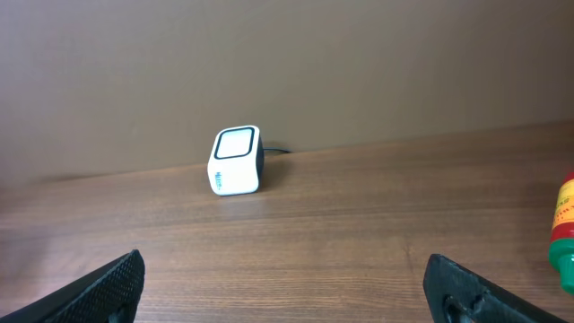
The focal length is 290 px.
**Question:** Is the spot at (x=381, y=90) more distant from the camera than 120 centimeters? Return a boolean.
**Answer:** False

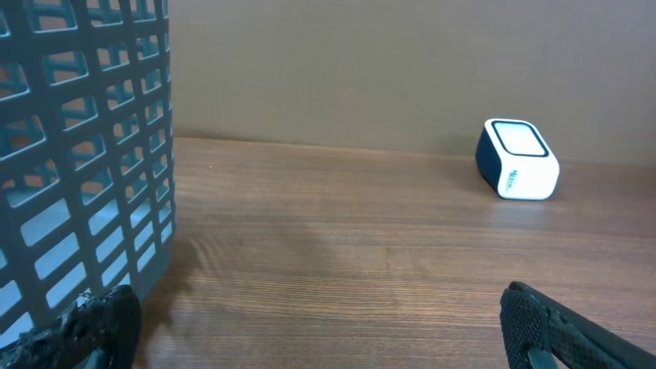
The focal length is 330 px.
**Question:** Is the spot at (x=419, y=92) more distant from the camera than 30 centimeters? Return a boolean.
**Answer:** True

